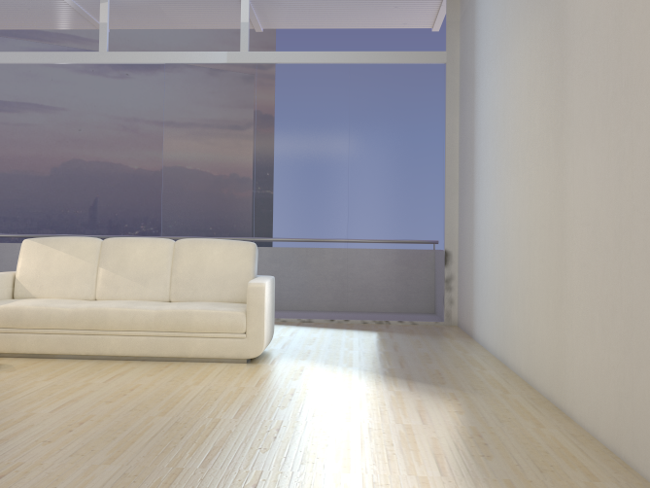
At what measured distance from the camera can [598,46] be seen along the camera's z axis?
3844 mm

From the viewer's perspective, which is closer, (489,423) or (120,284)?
(489,423)

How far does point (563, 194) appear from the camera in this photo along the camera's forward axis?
4485 millimetres

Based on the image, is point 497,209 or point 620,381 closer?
point 620,381

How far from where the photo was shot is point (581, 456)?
11.6 ft

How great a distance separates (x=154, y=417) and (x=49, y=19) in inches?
297

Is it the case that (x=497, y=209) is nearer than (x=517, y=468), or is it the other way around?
(x=517, y=468)

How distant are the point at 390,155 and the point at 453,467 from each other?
19.7ft

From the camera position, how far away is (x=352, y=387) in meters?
5.08

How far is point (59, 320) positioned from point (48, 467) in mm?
2940

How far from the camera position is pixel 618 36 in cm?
355

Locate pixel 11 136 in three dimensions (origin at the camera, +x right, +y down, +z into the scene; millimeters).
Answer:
(-4972, -1699, 13414)

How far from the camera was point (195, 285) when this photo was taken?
651 cm

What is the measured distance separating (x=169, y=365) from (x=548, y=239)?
104 inches

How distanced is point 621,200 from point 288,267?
5837 mm

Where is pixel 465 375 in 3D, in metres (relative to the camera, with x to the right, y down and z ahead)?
(0.90, 0.84, 5.62)

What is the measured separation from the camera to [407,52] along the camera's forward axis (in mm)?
9043

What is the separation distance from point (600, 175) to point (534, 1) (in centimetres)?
182

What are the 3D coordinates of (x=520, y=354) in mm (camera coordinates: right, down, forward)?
(1250, 705, 5617)

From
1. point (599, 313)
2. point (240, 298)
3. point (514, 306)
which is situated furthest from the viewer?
point (240, 298)

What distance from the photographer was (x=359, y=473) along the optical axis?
3.20m

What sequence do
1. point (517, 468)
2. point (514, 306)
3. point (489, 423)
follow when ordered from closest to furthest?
point (517, 468)
point (489, 423)
point (514, 306)

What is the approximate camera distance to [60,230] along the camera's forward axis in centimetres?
1395
